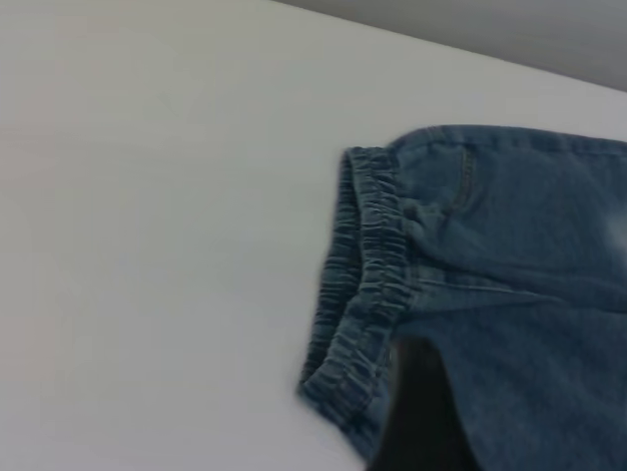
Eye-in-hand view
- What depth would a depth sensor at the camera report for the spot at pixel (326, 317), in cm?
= 47.9
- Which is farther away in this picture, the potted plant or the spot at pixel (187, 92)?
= not in this picture
